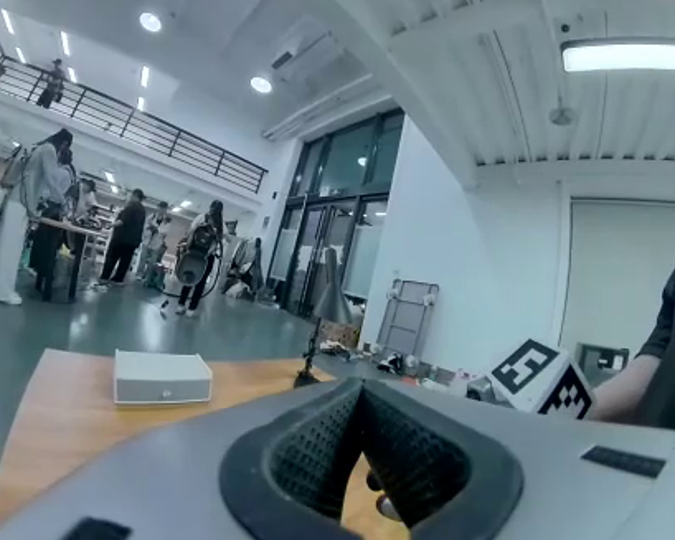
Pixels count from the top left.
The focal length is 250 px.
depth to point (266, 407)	3.2 inches.
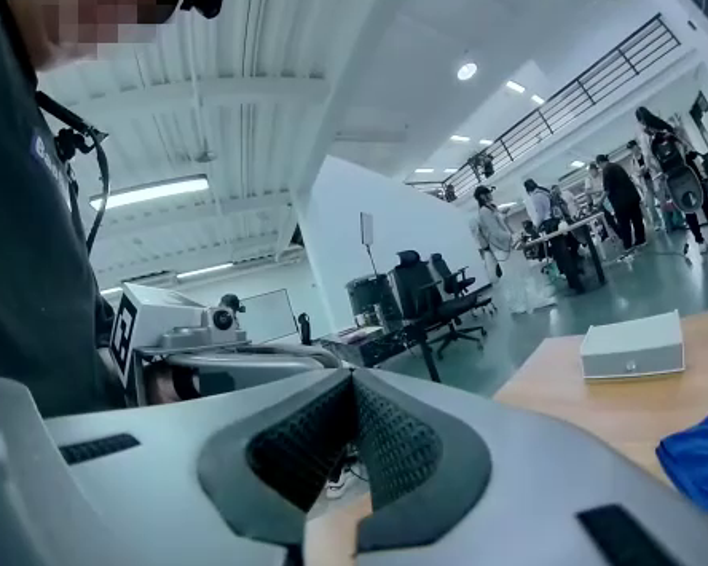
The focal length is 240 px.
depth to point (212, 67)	43.9 inches.
